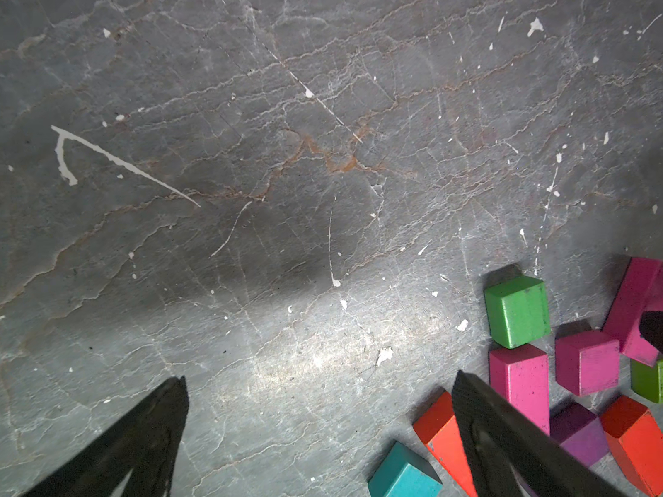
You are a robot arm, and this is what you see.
Estimate the real-world distance between the spot at pixel [397, 109] and the blocks at [518, 312]. In centimeters, please. Answer in a sentence. That's roughly 12.8 cm.
Along the viewing direction, how far away is the blocks at [518, 312], in centimeters? Answer in a sentence. The blocks at [518, 312] sit about 16.5 cm away.
Relative to the camera, is the spot at pixel [378, 449] nearer than the spot at pixel [397, 109]? (yes/no) No.
Compute the norm of the vector from the spot at pixel [59, 291] to the spot at pixel [187, 248]. In centimeters, please. Tell me briefly. About 6.1 cm apart.
Checking: how far is the spot at pixel [113, 266] from my camera right now, in centimeters? Tell me briefly. Around 13.1 cm.
If I'm looking through this camera, how far away is the spot at pixel [187, 248], in centimeters? Tell me briefly. 13.7 cm, roughly.
how far the spot at pixel [225, 193] from the spot at pixel [642, 295]
In centimeters, please. Answer in a sentence. That's roughly 25.9 cm.
